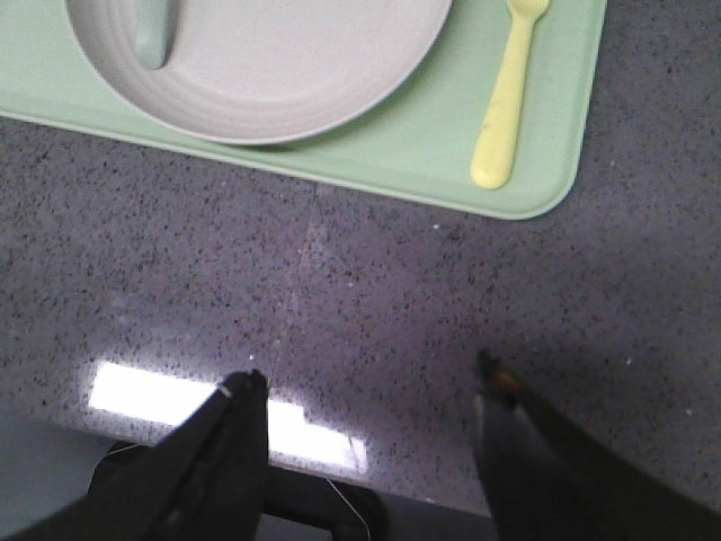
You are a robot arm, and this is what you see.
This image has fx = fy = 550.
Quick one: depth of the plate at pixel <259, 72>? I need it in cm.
Approx. 33.7cm
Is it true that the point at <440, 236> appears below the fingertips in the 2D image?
No
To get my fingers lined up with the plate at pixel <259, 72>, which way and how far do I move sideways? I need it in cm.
6.4cm left
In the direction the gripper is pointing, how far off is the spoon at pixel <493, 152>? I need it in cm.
Approx. 21.4cm
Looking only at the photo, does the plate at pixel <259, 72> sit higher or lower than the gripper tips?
Higher
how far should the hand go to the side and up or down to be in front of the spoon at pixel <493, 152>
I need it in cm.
7.2cm right, then 1.7cm up
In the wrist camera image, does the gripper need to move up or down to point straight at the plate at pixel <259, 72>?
Up
